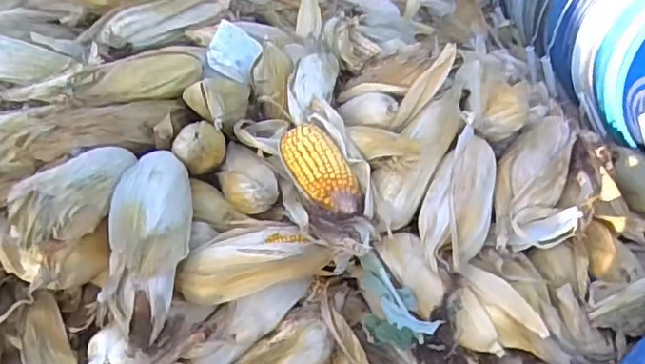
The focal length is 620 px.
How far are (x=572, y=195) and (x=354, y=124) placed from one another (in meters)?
0.26

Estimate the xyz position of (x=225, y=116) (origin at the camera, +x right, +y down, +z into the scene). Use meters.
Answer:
(-0.118, -0.079, 0.752)

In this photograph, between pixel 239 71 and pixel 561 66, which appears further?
pixel 561 66

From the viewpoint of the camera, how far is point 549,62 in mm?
1147

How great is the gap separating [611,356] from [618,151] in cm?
48.0

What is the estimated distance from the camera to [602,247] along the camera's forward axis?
68.4 centimetres

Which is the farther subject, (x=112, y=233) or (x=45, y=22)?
(x=45, y=22)

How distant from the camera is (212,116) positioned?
716 millimetres

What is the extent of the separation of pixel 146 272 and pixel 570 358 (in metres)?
0.40

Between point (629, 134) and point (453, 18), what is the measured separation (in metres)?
0.47

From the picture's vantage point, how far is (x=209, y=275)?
0.58 meters

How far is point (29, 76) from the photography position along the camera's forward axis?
0.77 meters

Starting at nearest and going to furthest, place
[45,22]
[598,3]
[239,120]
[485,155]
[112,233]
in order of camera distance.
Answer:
[112,233] < [485,155] < [239,120] < [45,22] < [598,3]

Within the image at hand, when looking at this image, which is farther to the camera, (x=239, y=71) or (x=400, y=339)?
(x=239, y=71)

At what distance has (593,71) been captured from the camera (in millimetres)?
1043

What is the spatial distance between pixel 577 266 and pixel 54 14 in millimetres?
744

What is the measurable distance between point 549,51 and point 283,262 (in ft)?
2.61

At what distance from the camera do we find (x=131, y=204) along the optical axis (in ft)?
1.90

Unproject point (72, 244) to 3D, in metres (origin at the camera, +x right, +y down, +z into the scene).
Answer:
(-0.222, 0.055, 0.549)

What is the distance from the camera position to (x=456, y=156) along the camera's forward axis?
66.5cm

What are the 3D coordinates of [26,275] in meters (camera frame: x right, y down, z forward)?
(-0.263, 0.083, 0.548)

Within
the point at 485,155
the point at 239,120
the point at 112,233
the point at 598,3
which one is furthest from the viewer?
the point at 598,3

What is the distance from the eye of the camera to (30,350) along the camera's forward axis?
1.796ft
